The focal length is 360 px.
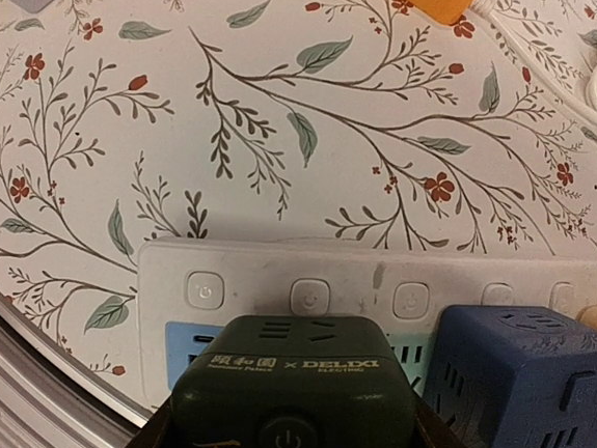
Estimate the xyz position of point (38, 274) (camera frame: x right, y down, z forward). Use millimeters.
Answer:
(-149, 29, 164)

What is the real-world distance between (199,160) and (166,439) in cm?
12.8

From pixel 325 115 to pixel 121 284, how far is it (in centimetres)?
13.3

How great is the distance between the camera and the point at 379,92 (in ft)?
0.542

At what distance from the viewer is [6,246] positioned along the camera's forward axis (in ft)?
0.536

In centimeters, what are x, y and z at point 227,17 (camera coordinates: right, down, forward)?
(-3.7, -11.0, 16.3)

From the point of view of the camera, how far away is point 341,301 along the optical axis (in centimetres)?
14.3

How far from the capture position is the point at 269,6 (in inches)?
6.42

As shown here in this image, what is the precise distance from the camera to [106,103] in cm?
16.3

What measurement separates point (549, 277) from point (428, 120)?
0.331ft

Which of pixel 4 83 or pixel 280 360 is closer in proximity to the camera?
pixel 280 360

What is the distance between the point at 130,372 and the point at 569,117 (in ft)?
0.973

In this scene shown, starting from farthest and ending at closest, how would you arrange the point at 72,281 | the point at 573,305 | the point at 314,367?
the point at 72,281 > the point at 573,305 > the point at 314,367

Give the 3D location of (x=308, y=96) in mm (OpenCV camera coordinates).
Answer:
(5, -62, 165)

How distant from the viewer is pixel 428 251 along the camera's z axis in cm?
16.7

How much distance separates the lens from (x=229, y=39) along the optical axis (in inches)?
6.43

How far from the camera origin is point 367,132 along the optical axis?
16.6cm

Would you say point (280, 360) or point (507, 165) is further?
point (507, 165)

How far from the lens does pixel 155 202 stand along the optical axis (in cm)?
16.5

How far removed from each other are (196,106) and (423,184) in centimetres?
11.8

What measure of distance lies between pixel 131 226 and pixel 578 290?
23.4 cm

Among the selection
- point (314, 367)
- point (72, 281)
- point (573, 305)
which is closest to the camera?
point (314, 367)

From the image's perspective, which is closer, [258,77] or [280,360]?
[280,360]
